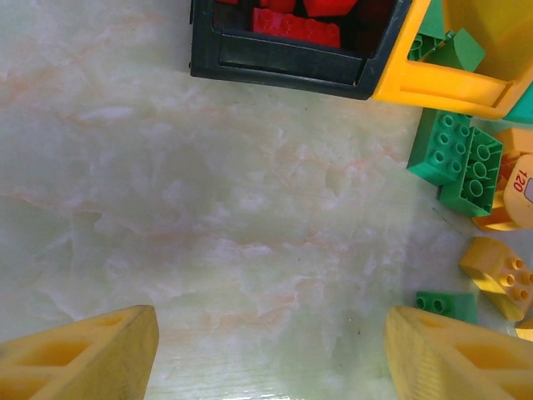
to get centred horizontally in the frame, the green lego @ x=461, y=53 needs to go left.
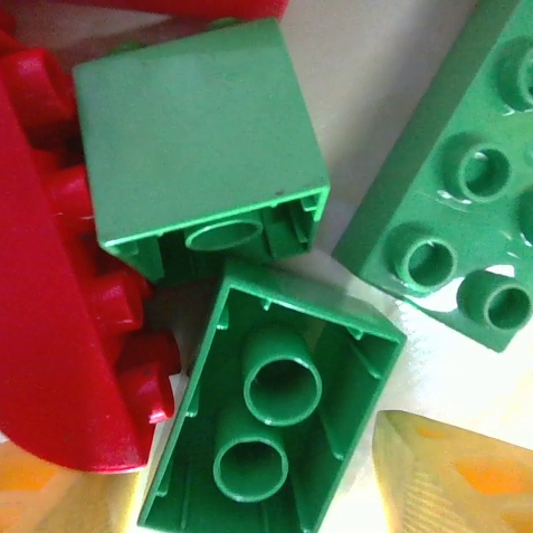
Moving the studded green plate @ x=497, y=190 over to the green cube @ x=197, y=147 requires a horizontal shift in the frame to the left.
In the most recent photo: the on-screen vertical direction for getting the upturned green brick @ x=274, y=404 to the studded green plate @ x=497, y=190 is up
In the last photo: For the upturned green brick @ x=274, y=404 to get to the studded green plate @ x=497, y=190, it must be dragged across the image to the right.
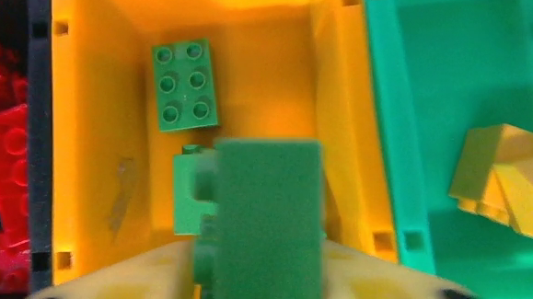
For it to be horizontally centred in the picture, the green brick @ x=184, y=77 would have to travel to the right.
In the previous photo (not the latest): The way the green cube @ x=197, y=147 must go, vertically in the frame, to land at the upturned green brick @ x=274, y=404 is down.
